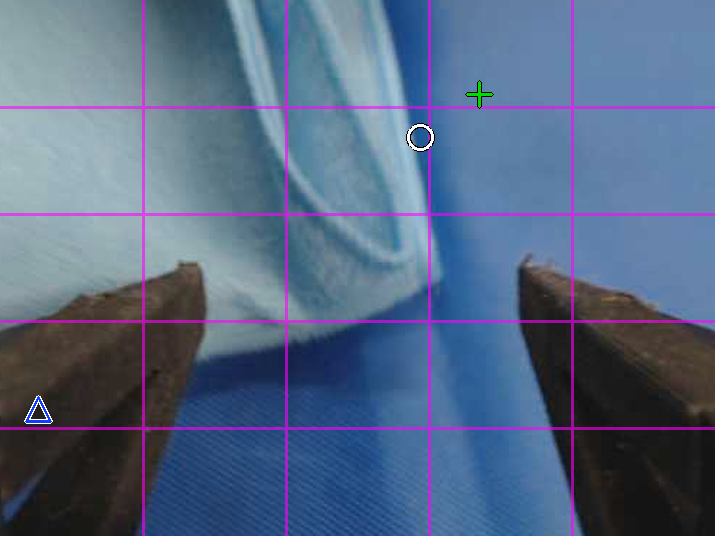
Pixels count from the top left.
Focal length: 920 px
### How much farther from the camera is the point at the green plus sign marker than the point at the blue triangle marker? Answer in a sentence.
The depth offset of the point at the green plus sign marker relative to the point at the blue triangle marker is 13 cm.

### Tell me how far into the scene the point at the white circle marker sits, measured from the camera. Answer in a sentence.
The distance from the camera to the point at the white circle marker is 23 cm.

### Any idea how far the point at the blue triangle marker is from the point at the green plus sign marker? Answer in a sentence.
The segment joining the point at the blue triangle marker and the point at the green plus sign marker has a length of 16 cm.

